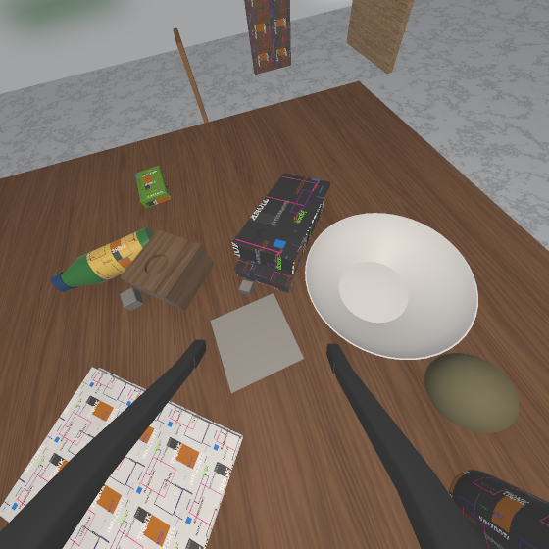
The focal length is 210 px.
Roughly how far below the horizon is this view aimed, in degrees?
63
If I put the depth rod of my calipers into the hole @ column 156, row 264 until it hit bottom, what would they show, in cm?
0.5
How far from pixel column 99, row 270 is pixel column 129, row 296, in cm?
6.4
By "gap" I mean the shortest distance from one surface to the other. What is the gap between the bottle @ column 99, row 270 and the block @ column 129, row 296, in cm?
3.8
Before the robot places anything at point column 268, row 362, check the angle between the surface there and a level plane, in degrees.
0
